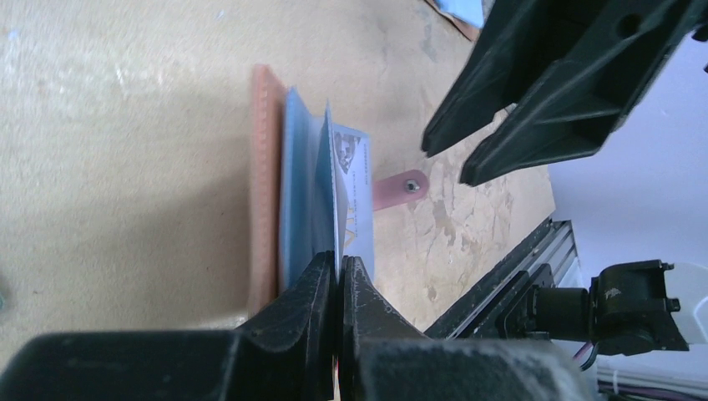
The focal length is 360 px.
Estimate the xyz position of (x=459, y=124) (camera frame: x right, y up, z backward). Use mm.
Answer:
(49, 39, -176)

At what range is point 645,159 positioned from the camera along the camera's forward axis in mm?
583

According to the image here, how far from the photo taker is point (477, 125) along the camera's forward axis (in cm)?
18.8

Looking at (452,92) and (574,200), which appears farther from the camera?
(574,200)

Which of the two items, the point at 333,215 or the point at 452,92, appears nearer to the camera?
the point at 333,215

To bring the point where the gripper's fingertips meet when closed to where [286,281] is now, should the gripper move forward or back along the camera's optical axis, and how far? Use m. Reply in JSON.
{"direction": "back", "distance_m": 0.035}

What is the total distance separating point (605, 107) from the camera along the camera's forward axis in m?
0.165

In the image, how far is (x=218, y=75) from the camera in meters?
0.188

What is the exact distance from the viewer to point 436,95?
365 millimetres

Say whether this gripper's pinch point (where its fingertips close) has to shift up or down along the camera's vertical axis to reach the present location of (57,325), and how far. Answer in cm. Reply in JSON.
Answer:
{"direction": "down", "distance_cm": 1.9}

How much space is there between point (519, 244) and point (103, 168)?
0.476 m

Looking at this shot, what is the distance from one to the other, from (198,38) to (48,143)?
0.283ft

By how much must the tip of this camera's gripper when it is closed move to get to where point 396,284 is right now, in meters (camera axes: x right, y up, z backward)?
(0.037, -0.038, -0.128)

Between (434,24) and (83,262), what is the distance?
1.238ft

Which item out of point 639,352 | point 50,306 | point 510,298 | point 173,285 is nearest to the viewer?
point 50,306

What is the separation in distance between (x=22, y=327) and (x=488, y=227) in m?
0.397

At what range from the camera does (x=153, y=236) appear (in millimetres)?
155

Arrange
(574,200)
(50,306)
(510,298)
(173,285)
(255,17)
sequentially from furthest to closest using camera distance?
(574,200) > (510,298) > (255,17) > (173,285) > (50,306)

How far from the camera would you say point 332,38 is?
259mm

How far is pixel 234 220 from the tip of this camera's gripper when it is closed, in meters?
0.069

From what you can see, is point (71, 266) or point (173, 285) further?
point (173, 285)

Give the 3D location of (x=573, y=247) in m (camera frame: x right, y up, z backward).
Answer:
(0.405, -0.083, -0.675)

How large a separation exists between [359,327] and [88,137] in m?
0.138

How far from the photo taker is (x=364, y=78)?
0.280m

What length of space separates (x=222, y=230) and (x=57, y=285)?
67 mm

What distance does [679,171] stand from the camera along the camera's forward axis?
0.559 m

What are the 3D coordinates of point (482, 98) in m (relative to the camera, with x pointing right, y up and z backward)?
(0.061, 0.051, -0.175)
